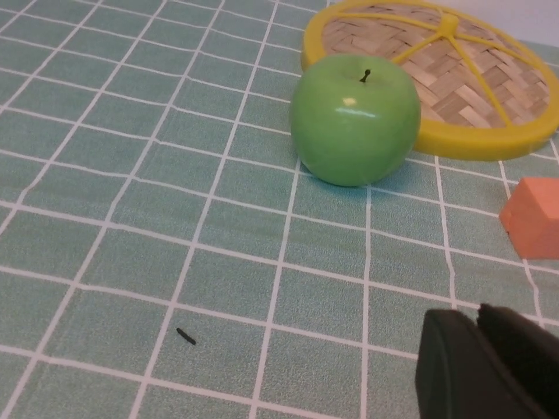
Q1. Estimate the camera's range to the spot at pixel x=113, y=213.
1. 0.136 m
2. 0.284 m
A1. 2.

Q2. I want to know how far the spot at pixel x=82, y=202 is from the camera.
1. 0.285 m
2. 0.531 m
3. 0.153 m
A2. 1.

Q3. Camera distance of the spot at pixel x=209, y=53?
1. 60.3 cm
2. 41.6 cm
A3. 2.

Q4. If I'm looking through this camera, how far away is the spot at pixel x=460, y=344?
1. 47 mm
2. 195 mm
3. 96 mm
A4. 3.

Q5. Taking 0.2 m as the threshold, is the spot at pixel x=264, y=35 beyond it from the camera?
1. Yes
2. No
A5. 1.

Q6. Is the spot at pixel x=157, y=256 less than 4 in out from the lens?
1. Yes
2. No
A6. 2.

